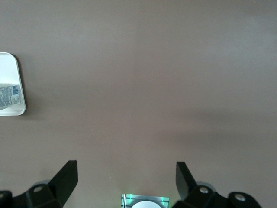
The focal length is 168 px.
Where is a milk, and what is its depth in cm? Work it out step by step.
Pixel: (8, 97)
Edges: (10, 84), (10, 106)
Apparent span = 106 − 84 = 22 px
Actual span ≈ 7.3 cm
Distance = focal length × actual span / apparent span = 168 × 7.3 / 22 = 55.7 cm
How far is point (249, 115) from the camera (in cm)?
58.8
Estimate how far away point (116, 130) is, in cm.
61.9
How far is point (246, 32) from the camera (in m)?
0.53
